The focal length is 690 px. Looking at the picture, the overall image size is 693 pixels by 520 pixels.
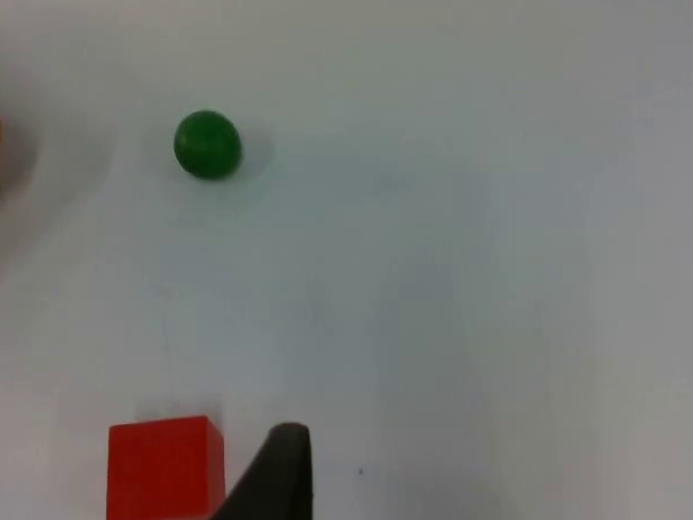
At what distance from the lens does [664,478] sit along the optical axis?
0.381 m

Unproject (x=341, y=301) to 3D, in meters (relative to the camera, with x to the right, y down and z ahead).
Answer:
(-0.003, 0.026, 0.435)

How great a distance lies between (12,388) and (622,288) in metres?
0.374

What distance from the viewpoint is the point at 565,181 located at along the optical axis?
1.555 feet

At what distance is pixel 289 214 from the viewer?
1.528 ft

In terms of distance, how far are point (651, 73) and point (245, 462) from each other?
1.292ft

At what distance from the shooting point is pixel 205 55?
0.534m

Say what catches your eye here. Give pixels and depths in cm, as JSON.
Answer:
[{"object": "green ball", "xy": [207, 144], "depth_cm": 45.2}, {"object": "red cube", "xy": [166, 471], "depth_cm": 33.8}]

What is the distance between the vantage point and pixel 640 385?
0.406 metres

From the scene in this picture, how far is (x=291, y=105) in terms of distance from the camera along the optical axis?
0.509 m

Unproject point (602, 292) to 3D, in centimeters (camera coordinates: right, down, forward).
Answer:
(15.8, 2.0, 43.4)

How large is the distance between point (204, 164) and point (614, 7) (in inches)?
13.33

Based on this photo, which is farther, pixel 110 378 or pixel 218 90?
pixel 218 90

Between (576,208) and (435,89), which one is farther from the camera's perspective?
(435,89)

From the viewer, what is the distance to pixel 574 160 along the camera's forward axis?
481 mm

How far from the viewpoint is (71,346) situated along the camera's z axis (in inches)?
16.69

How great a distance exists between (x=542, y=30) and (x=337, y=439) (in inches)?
13.67

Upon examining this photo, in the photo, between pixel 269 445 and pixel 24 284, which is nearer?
pixel 269 445
